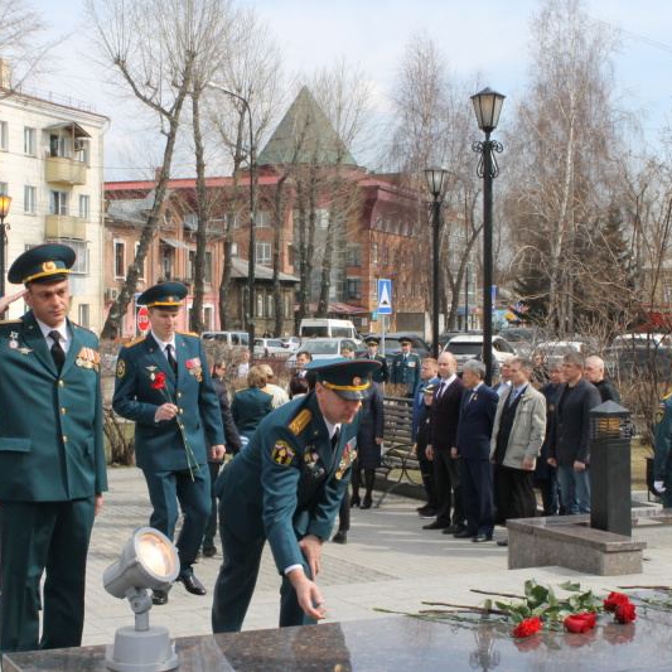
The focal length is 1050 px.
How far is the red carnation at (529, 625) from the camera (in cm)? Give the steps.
Edges: (512, 631), (542, 624)
Physical size ≈ 14.5 cm
Size in pixels = √((542 − 512)² + (631 − 624)²) = 31 px
Depth = focal length × physical size / size in pixels = 1050 × 14.5 / 31 = 491.1 cm
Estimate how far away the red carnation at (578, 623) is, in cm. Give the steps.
Edges: (563, 624), (596, 622)
Physical size ≈ 16.2 cm
Size in pixels = √((596 − 563)² + (624 − 622)²) = 33 px
Depth = focal length × physical size / size in pixels = 1050 × 16.2 / 33 = 515.5 cm
